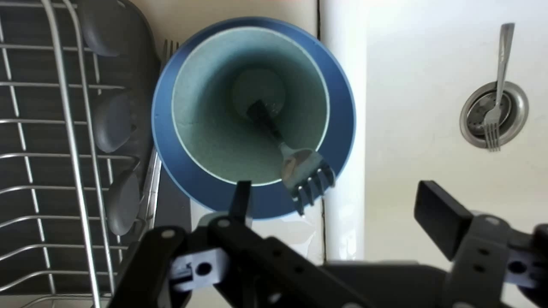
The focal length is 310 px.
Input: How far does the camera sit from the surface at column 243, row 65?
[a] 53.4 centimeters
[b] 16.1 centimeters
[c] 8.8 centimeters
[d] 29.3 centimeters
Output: [d] 29.3 centimeters
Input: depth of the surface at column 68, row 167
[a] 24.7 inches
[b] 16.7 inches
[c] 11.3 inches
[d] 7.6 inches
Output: [c] 11.3 inches
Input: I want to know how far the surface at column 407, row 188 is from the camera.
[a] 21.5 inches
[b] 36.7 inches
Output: [a] 21.5 inches
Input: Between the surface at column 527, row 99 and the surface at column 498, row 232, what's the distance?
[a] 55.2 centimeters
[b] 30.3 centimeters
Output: [a] 55.2 centimeters
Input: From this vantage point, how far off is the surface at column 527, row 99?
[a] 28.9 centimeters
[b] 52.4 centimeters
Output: [b] 52.4 centimeters
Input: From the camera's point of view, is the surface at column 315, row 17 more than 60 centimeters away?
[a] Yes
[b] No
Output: [b] No
